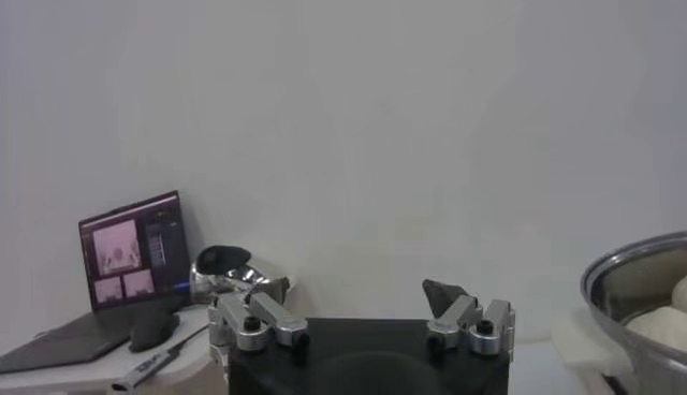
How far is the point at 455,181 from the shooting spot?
661 millimetres

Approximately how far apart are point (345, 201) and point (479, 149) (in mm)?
278

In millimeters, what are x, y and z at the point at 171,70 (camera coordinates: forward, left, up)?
(844, 419, 310)

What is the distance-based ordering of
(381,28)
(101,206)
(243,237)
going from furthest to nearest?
(101,206) > (243,237) > (381,28)

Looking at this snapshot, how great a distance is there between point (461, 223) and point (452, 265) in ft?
0.274

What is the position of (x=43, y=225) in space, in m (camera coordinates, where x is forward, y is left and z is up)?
(1.055, 0.912, -0.081)

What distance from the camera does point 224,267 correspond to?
0.738m

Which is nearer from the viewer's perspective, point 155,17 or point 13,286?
point 155,17

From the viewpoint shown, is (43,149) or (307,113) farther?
(43,149)

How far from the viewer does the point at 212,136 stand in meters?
0.825

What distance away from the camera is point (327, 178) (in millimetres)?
742

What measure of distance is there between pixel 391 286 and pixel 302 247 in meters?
0.210

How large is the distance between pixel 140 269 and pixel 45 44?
0.683 meters

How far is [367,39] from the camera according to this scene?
2.246ft

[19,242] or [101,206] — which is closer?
[101,206]

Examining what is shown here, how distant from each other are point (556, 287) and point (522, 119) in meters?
0.303

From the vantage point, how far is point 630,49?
1.793 ft

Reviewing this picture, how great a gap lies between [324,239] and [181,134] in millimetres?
439

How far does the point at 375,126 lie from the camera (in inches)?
27.49

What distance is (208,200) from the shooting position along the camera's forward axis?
847 millimetres

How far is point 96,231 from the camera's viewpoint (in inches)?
37.73

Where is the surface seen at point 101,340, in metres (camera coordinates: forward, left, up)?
(0.670, 0.468, -0.271)

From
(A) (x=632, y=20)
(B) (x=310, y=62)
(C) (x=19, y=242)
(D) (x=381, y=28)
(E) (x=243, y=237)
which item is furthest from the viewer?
(C) (x=19, y=242)
